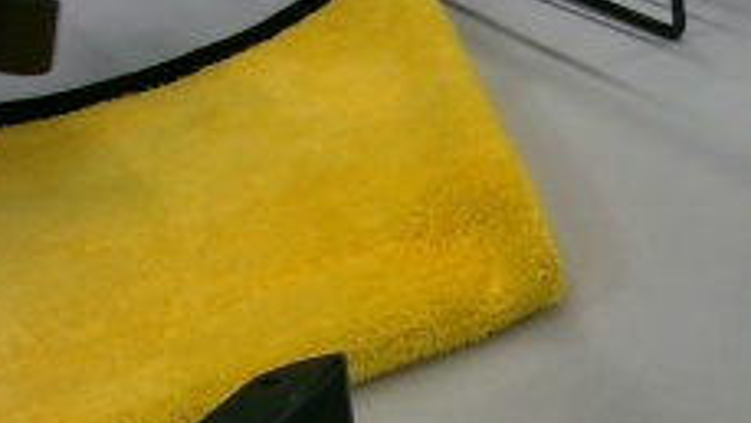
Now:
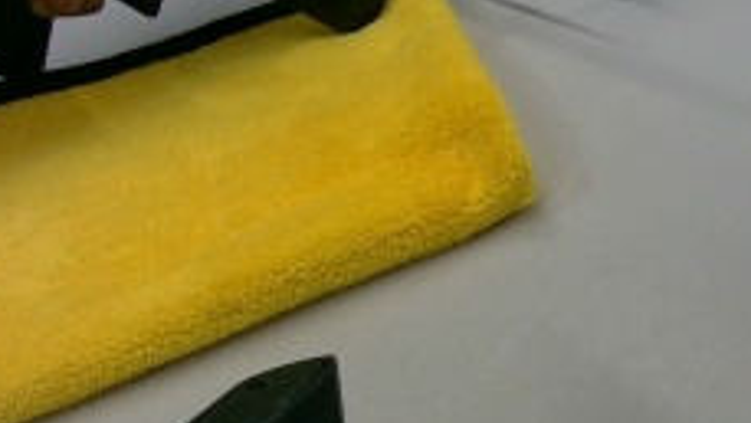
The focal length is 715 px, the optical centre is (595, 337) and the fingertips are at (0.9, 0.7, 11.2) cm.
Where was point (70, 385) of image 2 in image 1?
out of view
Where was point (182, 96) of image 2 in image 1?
[158, 138]
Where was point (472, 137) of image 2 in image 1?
[492, 223]
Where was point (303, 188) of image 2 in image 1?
[296, 269]
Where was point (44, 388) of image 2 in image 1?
out of view
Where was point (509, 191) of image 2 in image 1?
[534, 291]
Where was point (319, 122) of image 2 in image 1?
[315, 186]
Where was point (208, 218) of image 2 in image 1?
[186, 296]
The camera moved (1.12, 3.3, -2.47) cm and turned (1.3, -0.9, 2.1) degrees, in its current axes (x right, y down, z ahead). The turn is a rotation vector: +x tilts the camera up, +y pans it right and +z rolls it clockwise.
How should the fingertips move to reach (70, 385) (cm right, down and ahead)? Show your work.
In image 1: out of view, so can't triangulate
Depth by eye ≈ 18.9 cm
Right of the camera = (x − centre x) × depth ÷ focal length = (70 − 595) × 18.9 ÷ 715 = -13.9 cm
Down from the camera = (y − centre y) × depth ÷ focal length = (385 − 337) × 18.9 ÷ 715 = 1.3 cm
Offset = (right, down, depth) − fingertips = (-13.9, 1.3, 18.9) − (0.9, 0.7, 11.2) = (-14.8, 0.6, 7.7) cm
Between the fingers? no
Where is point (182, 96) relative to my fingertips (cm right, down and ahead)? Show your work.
In image 1: (158, 138)
Lens distortion: small
Corrected for the turn = (158, 138) rotated by (-1.3, 0.9, -2.1) degrees = (169, 173)
Shift in y = 173 − 96 = 77 px
Pixels from centre = 173 − 337 = -164 px
Depth = (focal length × move down − pixels from centre × move ahead) ÷ shift = (715 × 3.3 − (-164) × (-2.47)) ÷ 77 = (2359.5 − 405.08) ÷ 77 = 1954.42 ÷ 77 = 25.4 cm
Right of the camera ≈ -14.8 cm
Down from the camera ≈ -8.7 cm
Offset = (right, down, depth) − fingertips = (-14.8, -8.7, 25.4) − (0.9, 0.7, 11.2) = (-15.7, -9.4, 14.2) cm
Between the fingers? no
